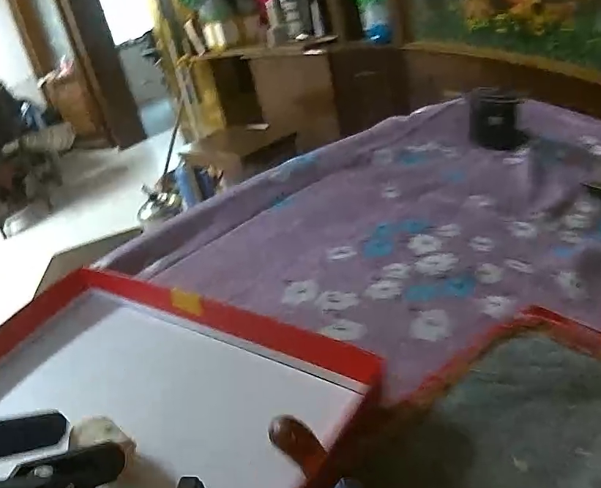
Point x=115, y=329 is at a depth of 0.288 m.
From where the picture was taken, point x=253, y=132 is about 1.639 m away.
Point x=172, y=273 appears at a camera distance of 0.350 m.
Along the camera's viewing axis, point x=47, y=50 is 3.834 m out.
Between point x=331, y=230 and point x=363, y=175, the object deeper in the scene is point x=363, y=175.
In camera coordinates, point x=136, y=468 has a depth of 0.184 m.
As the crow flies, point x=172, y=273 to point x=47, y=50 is 4.732 m.
